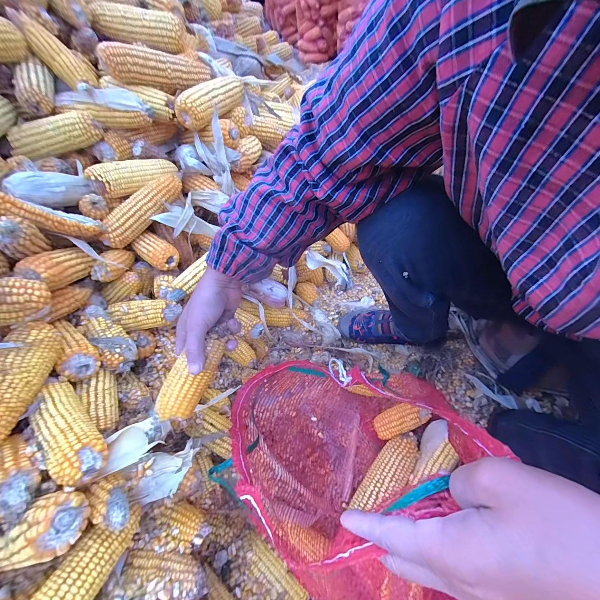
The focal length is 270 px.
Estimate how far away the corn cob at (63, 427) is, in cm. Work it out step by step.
Edges: (44, 385), (97, 473)
True span ≈ 11.3 cm
Span in the image = √((97 - 44)² + (473 - 385)²) = 103 px
Depth = focal length × true span / span in the image = 270 × 11.3 / 103 = 29.6 cm
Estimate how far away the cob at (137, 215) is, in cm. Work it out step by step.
Edges: (103, 243), (179, 177)
True span ≈ 17.9 cm
Span in the image = √((179 - 103)² + (243 - 177)²) = 101 px
Depth = focal length × true span / span in the image = 270 × 17.9 / 101 = 47.9 cm
